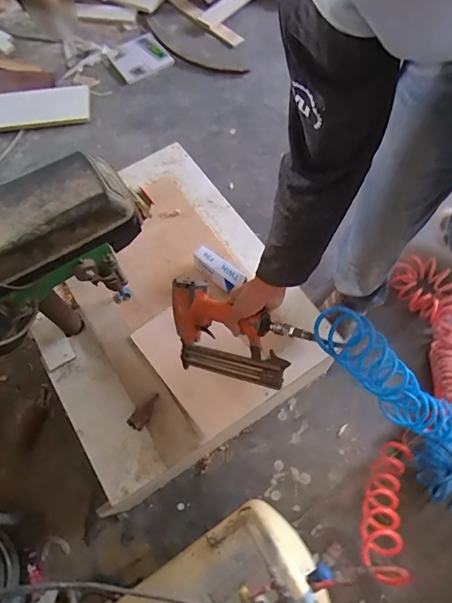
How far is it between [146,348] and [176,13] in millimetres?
1359

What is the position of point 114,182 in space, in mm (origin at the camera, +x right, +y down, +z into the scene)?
(-168, -179, 622)

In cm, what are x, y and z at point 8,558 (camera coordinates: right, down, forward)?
(-44.7, 53.0, 85.1)

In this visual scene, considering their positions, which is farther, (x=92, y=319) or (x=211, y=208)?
(x=211, y=208)

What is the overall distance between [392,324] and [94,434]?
2.545 feet

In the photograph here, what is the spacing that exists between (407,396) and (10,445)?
89.1cm

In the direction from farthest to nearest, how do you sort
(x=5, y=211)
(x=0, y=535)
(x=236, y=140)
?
1. (x=236, y=140)
2. (x=0, y=535)
3. (x=5, y=211)

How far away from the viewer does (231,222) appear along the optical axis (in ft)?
3.243

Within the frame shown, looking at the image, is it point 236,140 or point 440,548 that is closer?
point 440,548

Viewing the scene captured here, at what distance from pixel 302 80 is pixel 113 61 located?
1.390 m

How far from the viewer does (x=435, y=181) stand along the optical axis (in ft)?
1.902

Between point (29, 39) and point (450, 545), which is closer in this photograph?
point (450, 545)

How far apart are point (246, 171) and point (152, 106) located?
0.441 m

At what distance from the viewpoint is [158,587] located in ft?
2.295

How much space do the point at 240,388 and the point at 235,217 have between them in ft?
1.344

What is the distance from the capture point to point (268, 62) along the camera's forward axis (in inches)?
57.29

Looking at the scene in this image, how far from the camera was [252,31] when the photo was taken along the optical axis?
1.480 metres

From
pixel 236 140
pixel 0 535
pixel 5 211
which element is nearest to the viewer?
pixel 5 211

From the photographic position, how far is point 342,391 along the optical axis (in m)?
1.030

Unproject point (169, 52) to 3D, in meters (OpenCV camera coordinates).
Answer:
(-0.205, -0.903, 1.500)

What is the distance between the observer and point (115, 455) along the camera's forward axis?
0.789 meters

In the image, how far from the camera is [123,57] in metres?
1.478

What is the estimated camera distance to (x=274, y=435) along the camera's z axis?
100.3 centimetres
